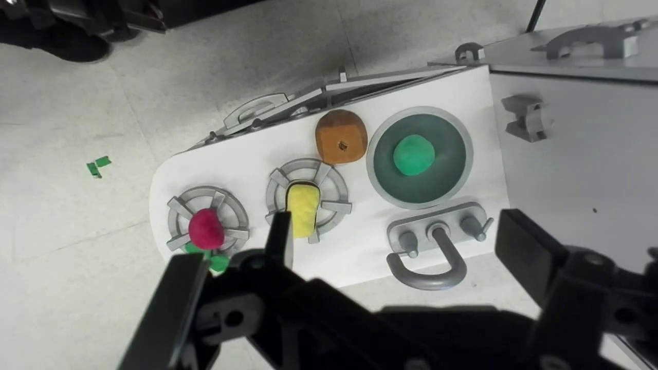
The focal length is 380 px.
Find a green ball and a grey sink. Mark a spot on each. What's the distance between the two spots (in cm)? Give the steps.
Green ball: pixel (414, 155), depth ≈ 58.1 cm
Grey sink: pixel (411, 193), depth ≈ 59.5 cm
Offset in the image plane ≈ 5.9 cm
Depth offset = 59.5 - 58.1 = 1.4 cm
Straight-line distance = sqrt(offset in the image plane^2 + depth offset^2) = sqrt(5.9^2 + 1.4^2) = 6.1 cm
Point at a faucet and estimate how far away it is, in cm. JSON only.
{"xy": [430, 281], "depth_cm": 47.0}
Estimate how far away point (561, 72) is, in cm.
37.7
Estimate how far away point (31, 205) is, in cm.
113.3
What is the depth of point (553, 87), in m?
0.388
